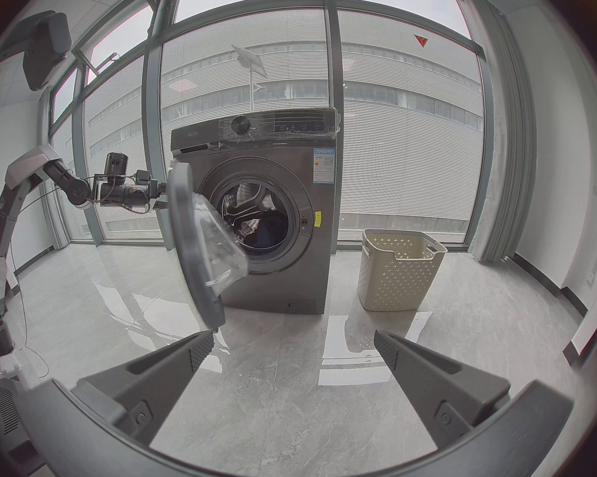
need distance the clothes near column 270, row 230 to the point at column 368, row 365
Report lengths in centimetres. 64.5
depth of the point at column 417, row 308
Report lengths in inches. 30.9
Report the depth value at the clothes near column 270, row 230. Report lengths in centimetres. 68.0
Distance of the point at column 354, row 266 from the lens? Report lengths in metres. 1.202
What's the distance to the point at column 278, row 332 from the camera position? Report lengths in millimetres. 700
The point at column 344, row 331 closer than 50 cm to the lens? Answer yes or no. no
